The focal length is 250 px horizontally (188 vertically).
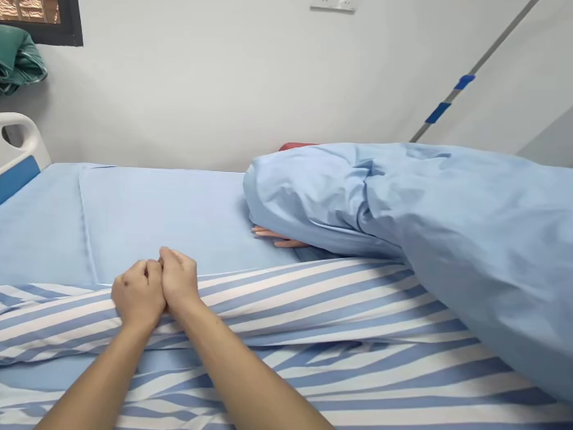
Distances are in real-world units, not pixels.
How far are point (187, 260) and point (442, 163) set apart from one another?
42.9cm

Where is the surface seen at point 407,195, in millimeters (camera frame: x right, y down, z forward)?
(156, -42, 457)

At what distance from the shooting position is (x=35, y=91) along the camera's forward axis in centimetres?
72.1

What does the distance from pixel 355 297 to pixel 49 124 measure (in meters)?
1.35

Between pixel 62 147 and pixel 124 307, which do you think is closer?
pixel 124 307

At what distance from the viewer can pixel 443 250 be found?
1.337 feet

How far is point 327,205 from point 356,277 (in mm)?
156

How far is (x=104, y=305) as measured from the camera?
1.028ft

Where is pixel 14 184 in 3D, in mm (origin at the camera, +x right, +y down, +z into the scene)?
(-726, -96, 479)

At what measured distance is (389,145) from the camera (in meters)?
0.63

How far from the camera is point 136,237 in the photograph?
0.52 metres

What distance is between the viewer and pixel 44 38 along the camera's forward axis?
613 mm

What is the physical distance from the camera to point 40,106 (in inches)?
29.91

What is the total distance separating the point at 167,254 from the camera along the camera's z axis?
13.64 inches

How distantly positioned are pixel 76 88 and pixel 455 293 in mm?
1390

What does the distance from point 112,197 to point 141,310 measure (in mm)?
471

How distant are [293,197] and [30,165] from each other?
77.4cm

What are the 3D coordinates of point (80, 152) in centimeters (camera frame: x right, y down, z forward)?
(-91.2, -36.7, 90.4)

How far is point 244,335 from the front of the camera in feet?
1.32
